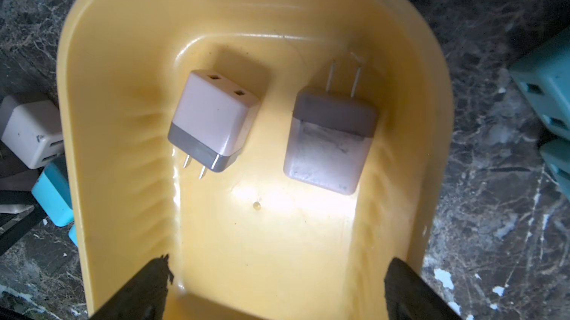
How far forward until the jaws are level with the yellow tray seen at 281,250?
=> The yellow tray seen at 281,250 is 2.4 in ahead.
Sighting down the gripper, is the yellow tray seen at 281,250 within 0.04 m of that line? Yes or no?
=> No.
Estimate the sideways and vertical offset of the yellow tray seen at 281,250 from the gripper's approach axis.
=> It's 0.2 in to the right and 2.7 in down in the gripper's frame.
